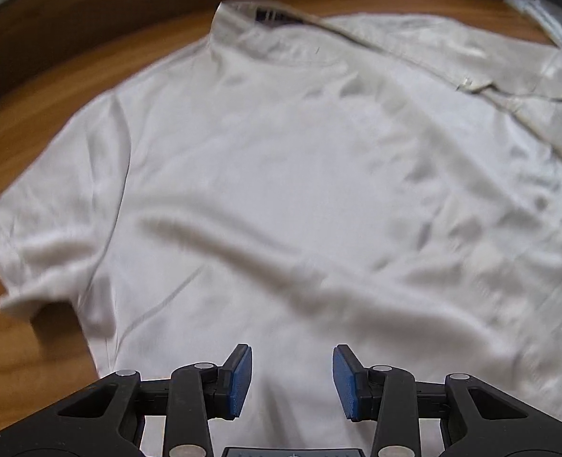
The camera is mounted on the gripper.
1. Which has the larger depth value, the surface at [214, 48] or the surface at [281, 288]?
The surface at [214, 48]
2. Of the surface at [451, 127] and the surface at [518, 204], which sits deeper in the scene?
The surface at [451, 127]
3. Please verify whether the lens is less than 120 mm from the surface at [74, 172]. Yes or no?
No
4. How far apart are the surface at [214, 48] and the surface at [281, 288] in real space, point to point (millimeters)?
235 mm
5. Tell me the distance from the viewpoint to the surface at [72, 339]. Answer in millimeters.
176 mm
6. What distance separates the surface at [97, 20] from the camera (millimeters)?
323 mm
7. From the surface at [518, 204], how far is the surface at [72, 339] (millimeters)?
294 mm
